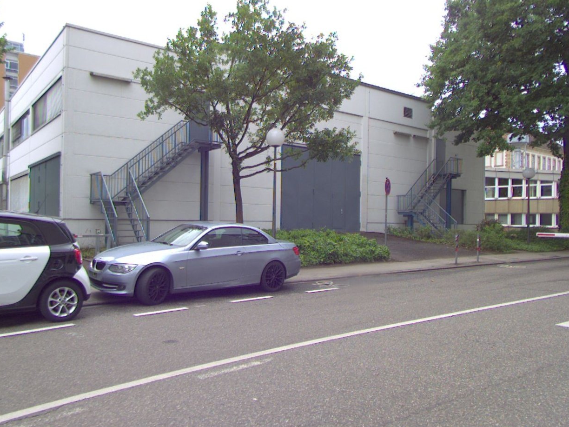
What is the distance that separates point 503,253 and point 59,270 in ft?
57.3

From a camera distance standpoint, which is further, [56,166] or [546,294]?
[56,166]

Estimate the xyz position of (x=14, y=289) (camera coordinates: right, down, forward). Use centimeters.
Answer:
(-369, 100, 592)

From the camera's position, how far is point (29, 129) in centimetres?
1986

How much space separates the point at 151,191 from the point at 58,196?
3.54m

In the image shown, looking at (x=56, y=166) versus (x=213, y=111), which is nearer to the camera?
(x=213, y=111)

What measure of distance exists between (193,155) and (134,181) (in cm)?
349

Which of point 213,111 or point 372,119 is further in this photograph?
point 372,119

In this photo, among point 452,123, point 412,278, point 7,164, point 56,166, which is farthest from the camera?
point 452,123

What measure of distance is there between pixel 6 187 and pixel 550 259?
1061 inches

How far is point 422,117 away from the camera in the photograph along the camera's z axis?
29864 millimetres

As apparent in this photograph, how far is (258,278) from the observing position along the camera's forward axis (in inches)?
374

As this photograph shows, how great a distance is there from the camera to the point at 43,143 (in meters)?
17.7

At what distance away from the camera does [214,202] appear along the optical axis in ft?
65.5

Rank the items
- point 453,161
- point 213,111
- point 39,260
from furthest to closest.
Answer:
point 453,161, point 213,111, point 39,260

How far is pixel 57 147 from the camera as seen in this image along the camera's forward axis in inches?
622

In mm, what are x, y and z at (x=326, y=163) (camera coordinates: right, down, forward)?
(2157, -2509, 24578)

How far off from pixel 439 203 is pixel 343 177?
356 inches

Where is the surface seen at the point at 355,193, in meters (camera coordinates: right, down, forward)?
(3.87, -1.07, 25.96)

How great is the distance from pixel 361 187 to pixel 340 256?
11833 mm

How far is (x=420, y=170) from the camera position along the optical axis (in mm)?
29923

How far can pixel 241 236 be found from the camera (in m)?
10.1

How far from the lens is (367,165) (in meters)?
26.6
